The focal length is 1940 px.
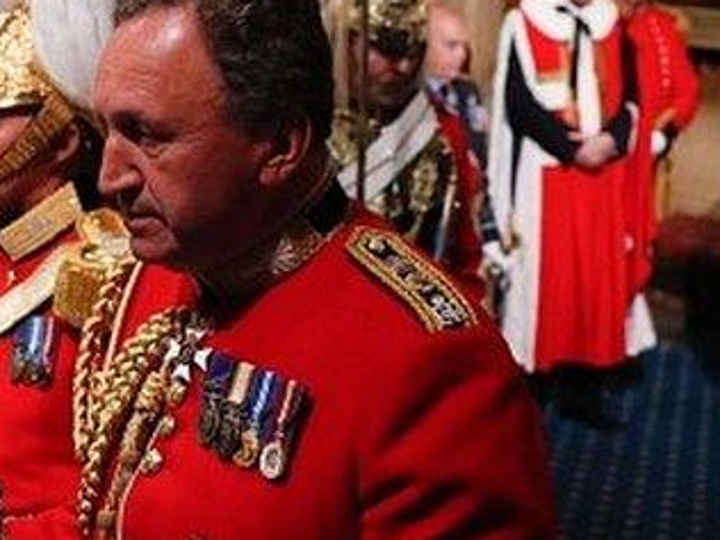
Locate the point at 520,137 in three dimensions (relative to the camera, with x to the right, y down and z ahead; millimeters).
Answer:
(635, -523, 7742)

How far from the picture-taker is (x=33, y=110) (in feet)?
9.38

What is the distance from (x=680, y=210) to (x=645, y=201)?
1.85 meters

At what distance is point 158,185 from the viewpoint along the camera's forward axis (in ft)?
6.13

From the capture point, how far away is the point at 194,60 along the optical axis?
6.08 ft

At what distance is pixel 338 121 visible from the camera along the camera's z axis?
5097 mm

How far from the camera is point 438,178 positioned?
5.07 meters

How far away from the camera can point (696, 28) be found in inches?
378

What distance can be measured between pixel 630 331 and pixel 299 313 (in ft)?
20.5

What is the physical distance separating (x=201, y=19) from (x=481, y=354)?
42cm

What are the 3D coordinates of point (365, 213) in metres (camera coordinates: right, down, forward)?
(0.01, -0.06, 2.08)

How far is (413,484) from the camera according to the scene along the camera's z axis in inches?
70.0

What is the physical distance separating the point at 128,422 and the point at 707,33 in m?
7.81

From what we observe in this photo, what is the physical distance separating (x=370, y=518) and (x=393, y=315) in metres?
0.20

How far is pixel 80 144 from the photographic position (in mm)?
2915

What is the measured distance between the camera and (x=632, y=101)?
7806 mm

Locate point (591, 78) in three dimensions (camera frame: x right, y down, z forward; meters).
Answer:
(0.91, -0.75, 7.70)

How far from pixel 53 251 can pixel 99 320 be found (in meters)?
0.31
